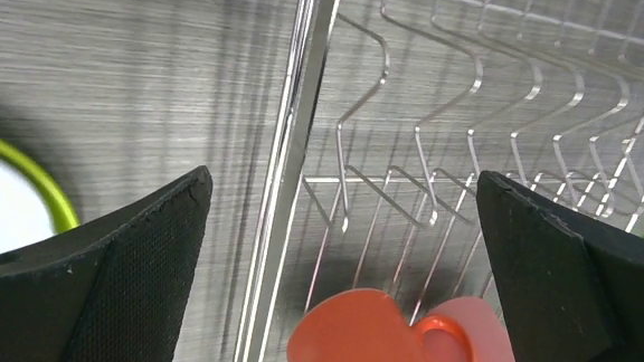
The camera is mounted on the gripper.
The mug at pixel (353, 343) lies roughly 150 mm from the fingertips.
